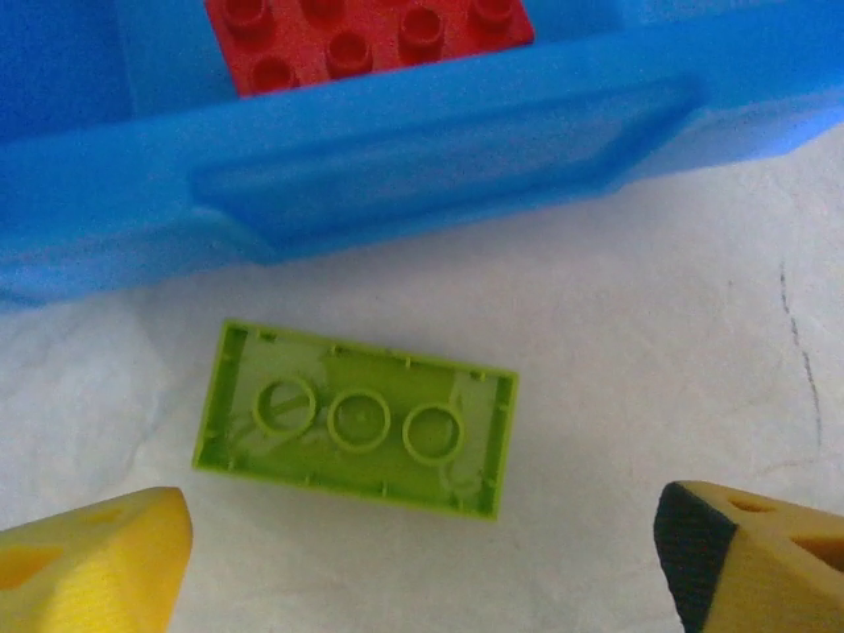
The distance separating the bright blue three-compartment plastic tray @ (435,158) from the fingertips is 61 mm.
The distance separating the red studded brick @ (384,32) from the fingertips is 98 mm.
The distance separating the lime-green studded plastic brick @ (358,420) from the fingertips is 27 mm.
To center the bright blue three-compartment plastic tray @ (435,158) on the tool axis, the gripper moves 1 mm to the right and 60 mm up.
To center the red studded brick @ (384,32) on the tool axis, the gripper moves 8 mm to the left and 79 mm up.
